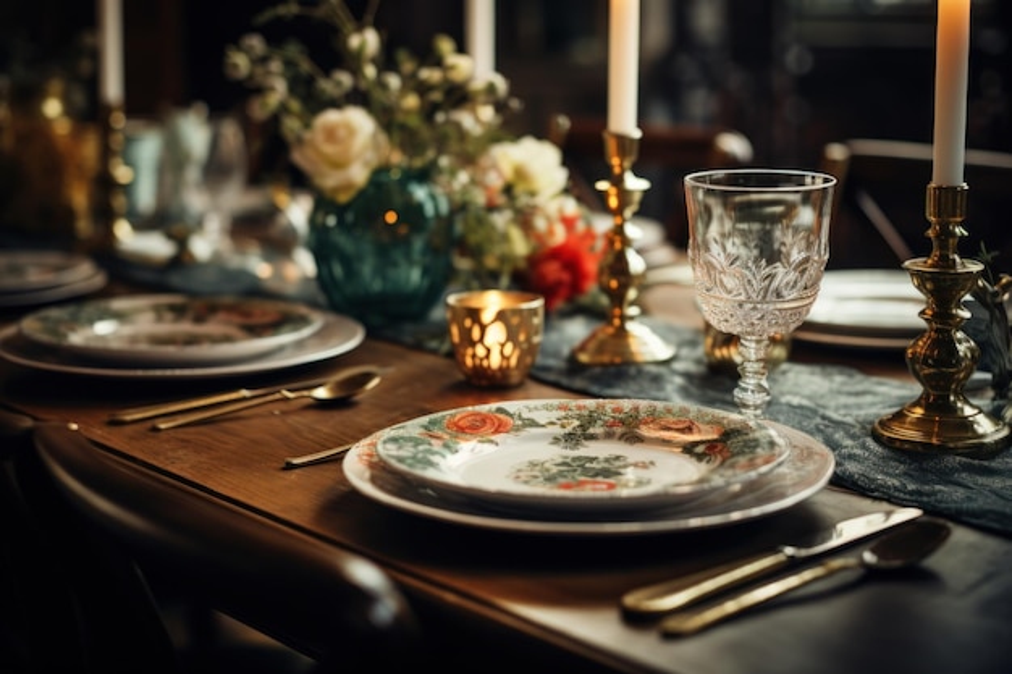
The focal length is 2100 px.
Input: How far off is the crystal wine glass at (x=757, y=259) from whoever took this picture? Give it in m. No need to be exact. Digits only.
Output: 1.3
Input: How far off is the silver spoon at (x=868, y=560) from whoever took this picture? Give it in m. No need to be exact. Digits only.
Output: 1.1
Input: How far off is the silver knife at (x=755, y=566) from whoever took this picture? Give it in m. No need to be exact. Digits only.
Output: 1.1
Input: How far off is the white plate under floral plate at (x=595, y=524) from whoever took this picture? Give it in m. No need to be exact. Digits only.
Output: 1.1
